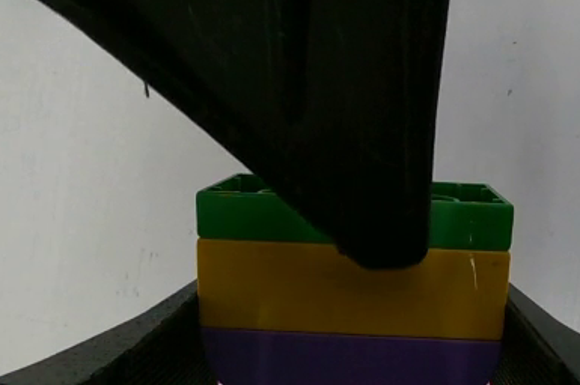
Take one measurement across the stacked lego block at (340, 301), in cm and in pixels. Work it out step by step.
Physical size ≈ 6.2 cm
Endpoints: (200, 295), (505, 308)
Apparent size = sqrt((505 - 200)^2 + (308 - 295)^2) = 305 px
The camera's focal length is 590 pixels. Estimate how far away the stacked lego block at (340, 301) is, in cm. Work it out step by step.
Distance from the camera = focal length * physical size / apparent size = 590 * 6.2 / 305 = 12.0 cm
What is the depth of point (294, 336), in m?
0.121
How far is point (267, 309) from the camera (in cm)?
12.1
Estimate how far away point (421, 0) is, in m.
0.084
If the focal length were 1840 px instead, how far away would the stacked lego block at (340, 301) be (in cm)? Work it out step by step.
Distance from the camera = focal length * physical size / apparent size = 1840 * 6.2 / 305 = 37.4 cm
